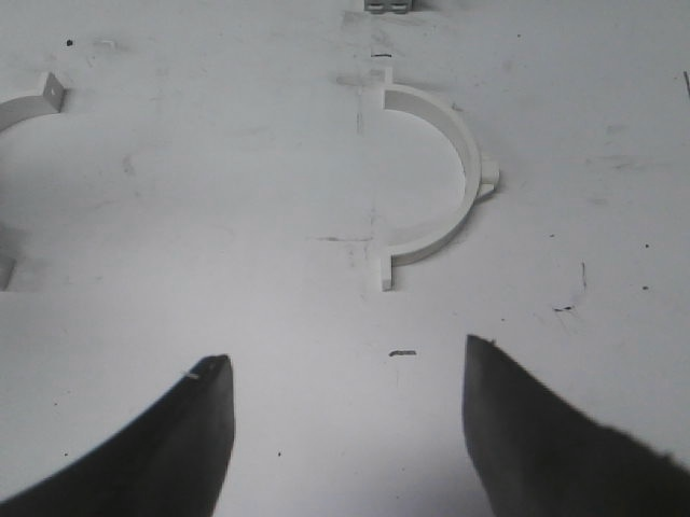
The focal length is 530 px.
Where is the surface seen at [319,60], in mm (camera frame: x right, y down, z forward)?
(-16, -134, 386)

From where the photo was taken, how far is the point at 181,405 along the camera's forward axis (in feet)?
0.295

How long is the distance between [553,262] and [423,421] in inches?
4.88

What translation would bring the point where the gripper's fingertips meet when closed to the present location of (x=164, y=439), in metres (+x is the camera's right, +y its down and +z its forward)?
(-0.029, -0.003, -0.037)

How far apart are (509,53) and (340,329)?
9.14 inches

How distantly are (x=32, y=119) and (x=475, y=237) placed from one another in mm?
316

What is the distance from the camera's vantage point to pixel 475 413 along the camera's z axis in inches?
4.31

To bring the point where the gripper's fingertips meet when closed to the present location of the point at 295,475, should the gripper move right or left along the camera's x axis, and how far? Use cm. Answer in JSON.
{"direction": "left", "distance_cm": 2.7}

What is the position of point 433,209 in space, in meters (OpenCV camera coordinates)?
(0.059, -0.023, 0.340)

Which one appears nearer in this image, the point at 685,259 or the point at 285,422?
the point at 285,422

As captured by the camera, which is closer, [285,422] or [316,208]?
[285,422]

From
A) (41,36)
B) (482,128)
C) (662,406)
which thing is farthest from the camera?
(41,36)

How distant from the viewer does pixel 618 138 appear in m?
0.352

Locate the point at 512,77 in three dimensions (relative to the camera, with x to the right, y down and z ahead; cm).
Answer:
(12.0, -11.8, 37.4)

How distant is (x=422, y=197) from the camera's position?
34.3cm

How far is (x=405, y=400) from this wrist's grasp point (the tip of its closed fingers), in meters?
0.192

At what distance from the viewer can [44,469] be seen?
29.2 cm

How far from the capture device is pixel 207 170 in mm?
356

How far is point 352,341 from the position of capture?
0.311 m

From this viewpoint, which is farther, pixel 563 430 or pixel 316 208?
pixel 316 208

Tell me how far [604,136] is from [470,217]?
107 mm

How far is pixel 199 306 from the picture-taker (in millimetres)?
322

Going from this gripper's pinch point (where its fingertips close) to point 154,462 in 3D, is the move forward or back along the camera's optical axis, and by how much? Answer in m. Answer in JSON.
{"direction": "back", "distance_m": 0.042}

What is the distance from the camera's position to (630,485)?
6.6 centimetres

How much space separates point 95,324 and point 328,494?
16.8 centimetres

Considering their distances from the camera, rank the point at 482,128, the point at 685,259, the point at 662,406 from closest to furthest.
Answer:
the point at 662,406
the point at 685,259
the point at 482,128

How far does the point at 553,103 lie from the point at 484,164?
0.256 ft
